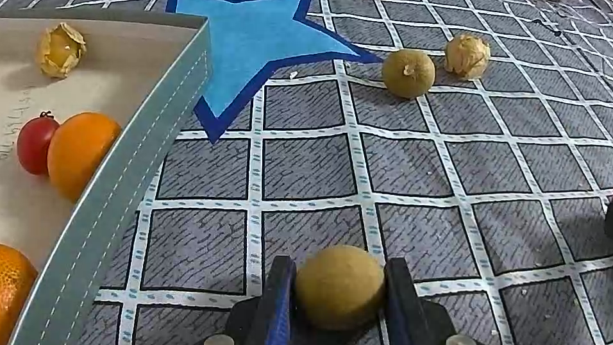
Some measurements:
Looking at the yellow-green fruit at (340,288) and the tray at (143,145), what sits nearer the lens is the yellow-green fruit.
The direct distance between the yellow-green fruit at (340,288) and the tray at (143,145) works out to 9cm.
